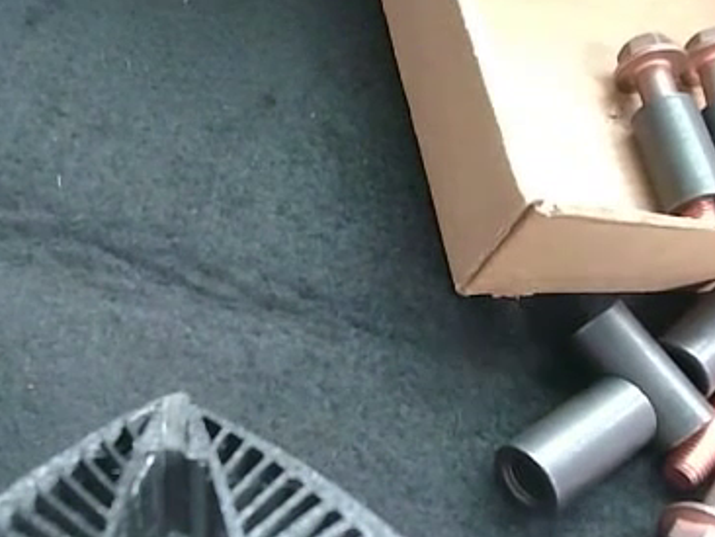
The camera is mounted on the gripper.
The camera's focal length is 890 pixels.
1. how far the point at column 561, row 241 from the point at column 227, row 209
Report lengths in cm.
7.5 centimeters
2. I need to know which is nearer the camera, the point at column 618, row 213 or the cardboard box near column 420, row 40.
The point at column 618, row 213
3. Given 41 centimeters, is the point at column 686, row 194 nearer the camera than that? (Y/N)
Y
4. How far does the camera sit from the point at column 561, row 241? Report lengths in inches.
7.9 inches
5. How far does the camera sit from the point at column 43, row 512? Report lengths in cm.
9.8 centimeters
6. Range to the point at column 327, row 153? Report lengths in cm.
22.4 centimeters
